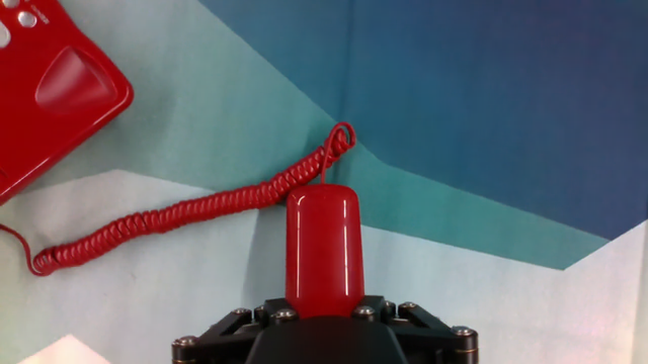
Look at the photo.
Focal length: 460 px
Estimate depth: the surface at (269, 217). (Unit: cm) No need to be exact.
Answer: 30 centimeters
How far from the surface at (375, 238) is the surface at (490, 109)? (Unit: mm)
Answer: 116 millimeters
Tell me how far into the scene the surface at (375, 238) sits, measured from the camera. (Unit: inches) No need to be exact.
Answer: 12 inches
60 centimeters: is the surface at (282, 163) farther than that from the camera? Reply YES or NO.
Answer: NO
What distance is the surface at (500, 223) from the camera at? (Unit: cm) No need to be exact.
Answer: 31 centimeters
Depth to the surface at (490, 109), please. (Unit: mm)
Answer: 308 millimeters
